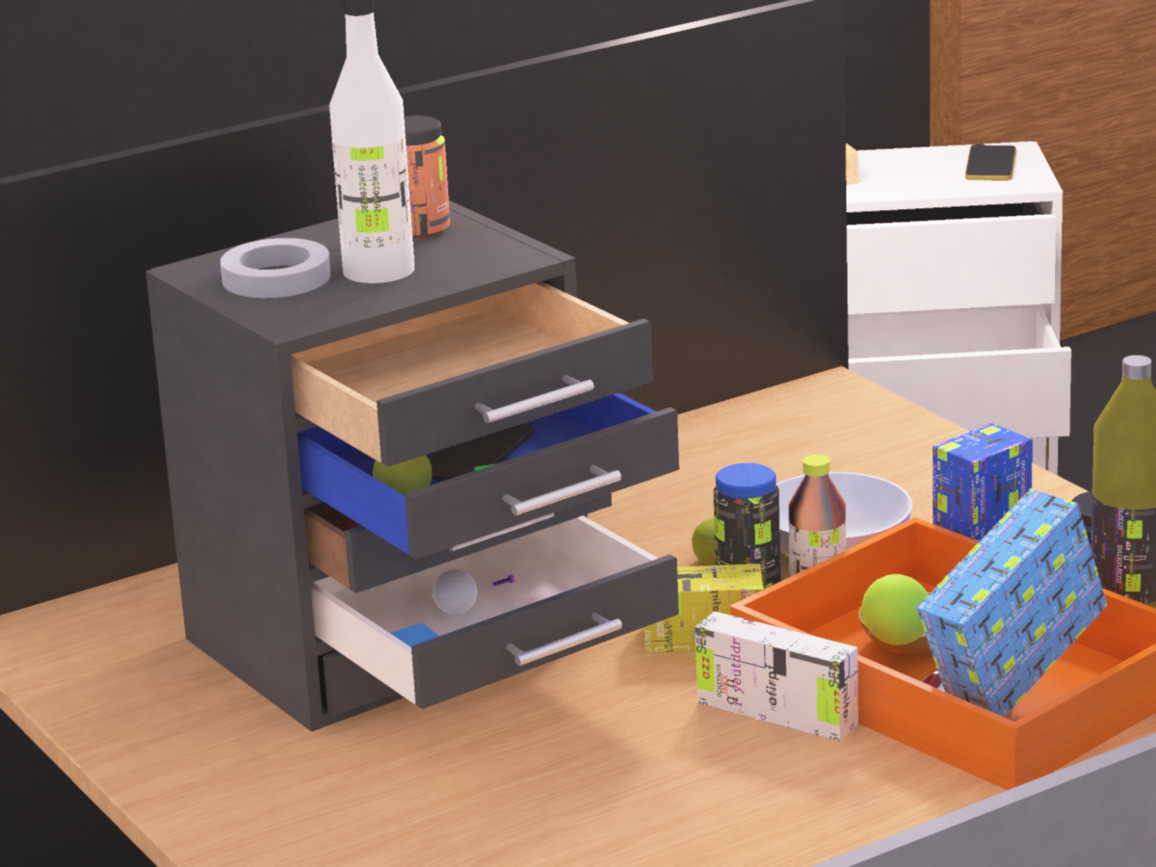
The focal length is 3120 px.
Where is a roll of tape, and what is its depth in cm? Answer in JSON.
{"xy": [278, 280], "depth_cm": 325.8}
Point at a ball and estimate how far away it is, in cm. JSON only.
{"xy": [455, 591], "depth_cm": 330.1}
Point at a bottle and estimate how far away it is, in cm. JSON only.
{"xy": [370, 159], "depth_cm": 323.5}
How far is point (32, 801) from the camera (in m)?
3.714
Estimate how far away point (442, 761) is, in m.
3.250
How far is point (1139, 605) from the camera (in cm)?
333.8
